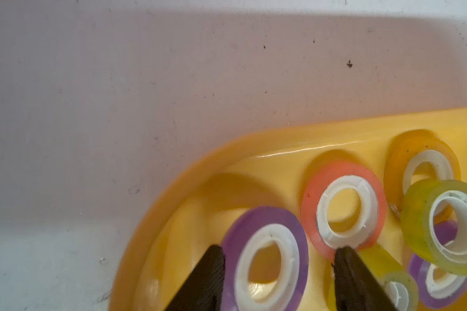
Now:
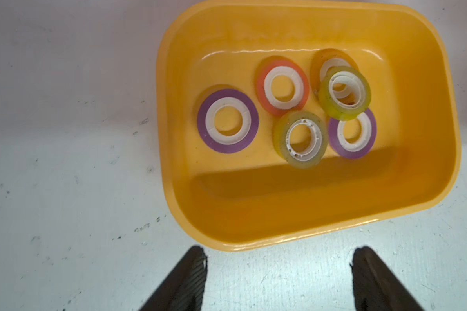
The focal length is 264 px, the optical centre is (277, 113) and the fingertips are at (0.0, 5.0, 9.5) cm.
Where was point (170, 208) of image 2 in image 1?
out of view
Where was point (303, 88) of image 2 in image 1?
[377, 209]
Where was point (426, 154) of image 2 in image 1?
out of view
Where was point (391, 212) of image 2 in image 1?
out of view
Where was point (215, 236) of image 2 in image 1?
out of view
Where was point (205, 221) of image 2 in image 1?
out of view
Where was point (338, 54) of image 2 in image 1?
[431, 143]
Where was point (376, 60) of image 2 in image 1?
out of view
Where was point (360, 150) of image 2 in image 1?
[450, 294]
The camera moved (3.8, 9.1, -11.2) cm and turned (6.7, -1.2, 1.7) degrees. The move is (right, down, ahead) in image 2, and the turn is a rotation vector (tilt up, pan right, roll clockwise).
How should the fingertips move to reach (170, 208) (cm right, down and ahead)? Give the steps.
Same point in image 1: out of view, so can't triangulate
Depth by eye ≈ 16.5 cm
Right of the camera ≈ -6.7 cm
Down from the camera ≈ 5.6 cm
From the fingertips = (right, down, depth) − fingertips = (-6.7, 5.6, 16.5) − (0.0, 5.0, 9.5) = (-6.7, 0.6, 7.0) cm
Would closing now pinch that exact spot? no
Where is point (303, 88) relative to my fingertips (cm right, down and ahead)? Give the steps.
Same point in image 1: (377, 209)
Lens distortion: small
Corrected for the turn = (377, 209) rotated by (-6.7, 1.2, -1.7) degrees = (392, 243)
Parallax in y = 243 − 88 = 155 px
Pixels from centre = 243 − 113 = 130 px
Depth = (focal length × move down − pixels from centre × move ahead) ÷ parallax = (264 × 9.1 − 130 × (-11.2)) ÷ 155 = (2402.4 − (-1456)) ÷ 155 = 3858.4 ÷ 155 = 24.9 cm
Right of the camera ≈ 2.5 cm
Down from the camera ≈ -2.2 cm
From the fingertips = (right, down, depth) − fingertips = (2.5, -2.2, 24.9) − (0.0, 5.0, 9.5) = (2.5, -7.2, 15.4) cm
Would closing now pinch that exact spot? no
